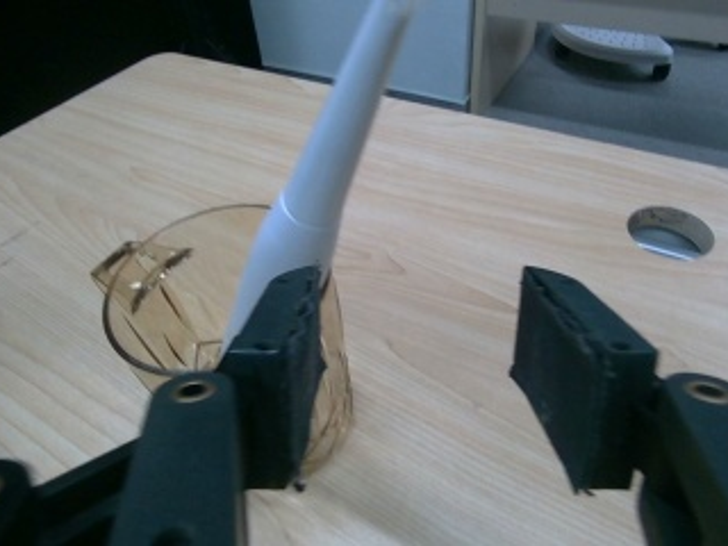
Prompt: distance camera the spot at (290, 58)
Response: About 1.689 m.

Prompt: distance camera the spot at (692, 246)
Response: About 0.296 m.

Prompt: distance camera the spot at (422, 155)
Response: About 0.385 m.

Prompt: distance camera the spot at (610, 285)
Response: About 0.279 m.

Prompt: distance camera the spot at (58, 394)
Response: About 0.263 m.

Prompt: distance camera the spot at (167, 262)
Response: About 0.199 m.

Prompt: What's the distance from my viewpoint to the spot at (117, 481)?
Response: About 0.063 m.

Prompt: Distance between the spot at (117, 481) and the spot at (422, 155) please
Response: About 0.352 m.

